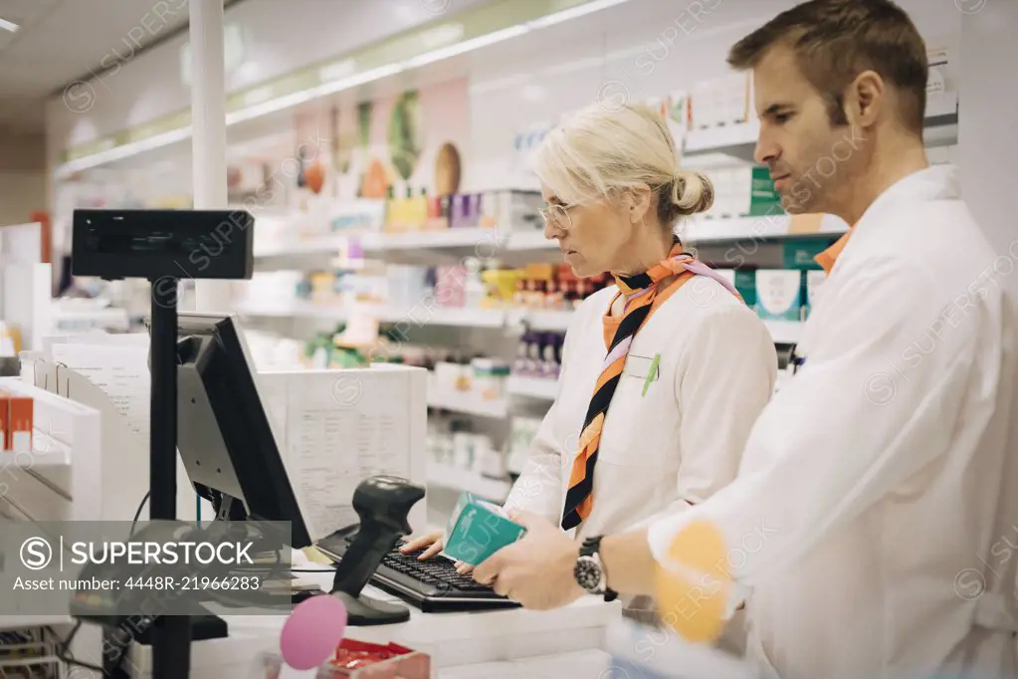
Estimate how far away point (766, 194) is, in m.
3.537
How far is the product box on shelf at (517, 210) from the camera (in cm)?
493.8
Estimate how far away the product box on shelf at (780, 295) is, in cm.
346.9
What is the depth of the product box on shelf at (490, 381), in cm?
530.9
